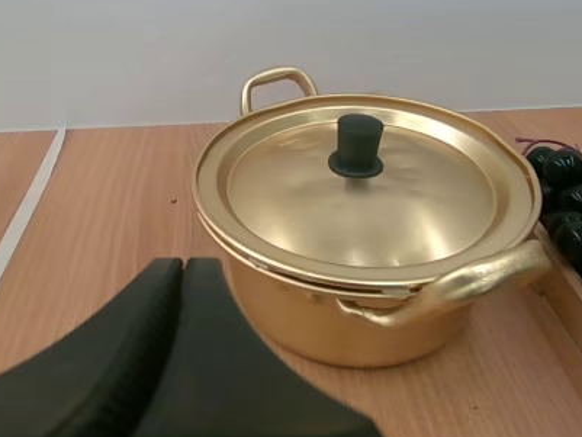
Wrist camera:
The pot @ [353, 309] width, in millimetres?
159 millimetres
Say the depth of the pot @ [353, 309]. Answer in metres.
0.23 metres
